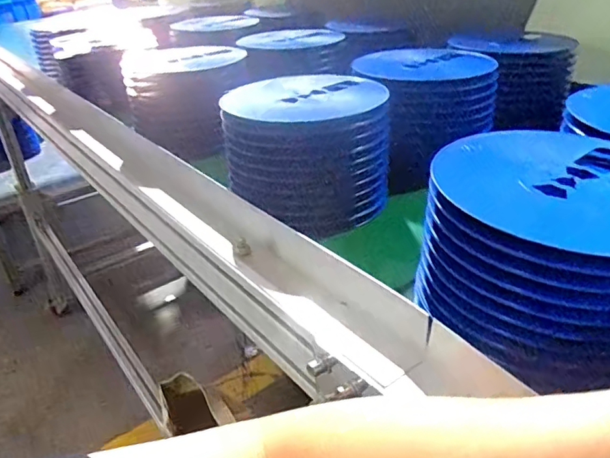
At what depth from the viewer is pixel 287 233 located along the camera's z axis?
0.451 metres

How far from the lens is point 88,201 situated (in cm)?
219.4

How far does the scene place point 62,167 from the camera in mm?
2369

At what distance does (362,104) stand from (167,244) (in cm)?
28.8

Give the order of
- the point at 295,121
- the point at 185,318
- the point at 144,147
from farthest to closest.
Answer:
the point at 185,318, the point at 144,147, the point at 295,121

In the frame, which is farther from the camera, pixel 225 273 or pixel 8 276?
pixel 8 276

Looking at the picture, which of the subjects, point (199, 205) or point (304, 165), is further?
point (199, 205)

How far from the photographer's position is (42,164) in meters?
2.449

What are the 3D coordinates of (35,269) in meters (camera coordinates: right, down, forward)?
(-1.228, 0.186, 2.358)

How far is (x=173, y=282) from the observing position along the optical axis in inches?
87.40

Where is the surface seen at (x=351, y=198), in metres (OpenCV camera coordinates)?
(0.047, -0.031, 0.517)

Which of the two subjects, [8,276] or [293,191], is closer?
[293,191]

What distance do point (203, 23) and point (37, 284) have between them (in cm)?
174.0

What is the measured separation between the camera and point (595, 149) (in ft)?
1.262

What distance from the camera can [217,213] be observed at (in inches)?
22.22

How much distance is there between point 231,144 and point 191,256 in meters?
0.133

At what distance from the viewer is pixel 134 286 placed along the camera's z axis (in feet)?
7.385

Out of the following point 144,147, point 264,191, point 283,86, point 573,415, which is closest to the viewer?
point 573,415

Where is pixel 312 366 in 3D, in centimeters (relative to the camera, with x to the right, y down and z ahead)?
(0.6, 10.2, 38.2)

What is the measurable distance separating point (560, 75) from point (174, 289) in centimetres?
183.4

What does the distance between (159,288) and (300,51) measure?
1.626m

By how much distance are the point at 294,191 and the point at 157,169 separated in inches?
8.20

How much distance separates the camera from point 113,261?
2.270 meters
